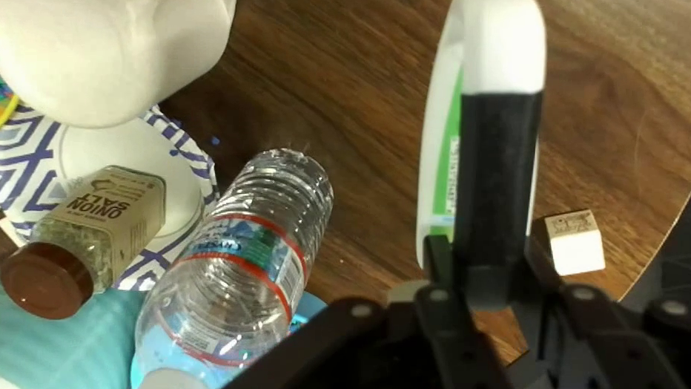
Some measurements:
Query: How much greater is the camera distance to the spot at pixel (236, 98) than to the spot at pixel (242, 312), in cm? Digits only.
Result: 12.4
Query: How much greater is the camera distance to the jar @ (91, 229) than to the spot at pixel (128, 75), in cm? Digits only.
Result: 7.6
Query: How much greater is the camera distance to the spot at pixel (78, 316) than to the spot at pixel (194, 368), in cm? Digits only.
Result: 16.7
Query: How much greater is the camera distance to the spot at pixel (281, 146) than to the spot at pixel (1, 24), in cm? Digits only.
Result: 13.2
Query: how far the spot at pixel (128, 75) from the jar @ (91, 229)
Use cm. Digits only.
Result: 11.7
